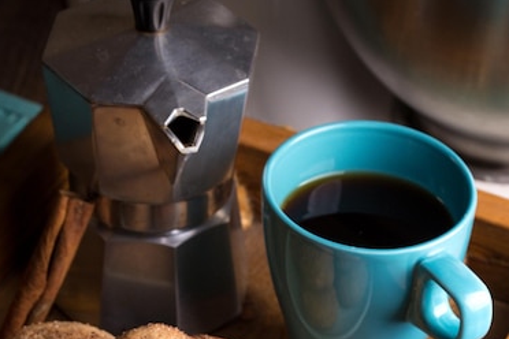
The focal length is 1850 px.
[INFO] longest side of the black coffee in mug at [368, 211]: 73 mm
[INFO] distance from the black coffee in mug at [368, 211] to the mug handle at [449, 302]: 57 mm
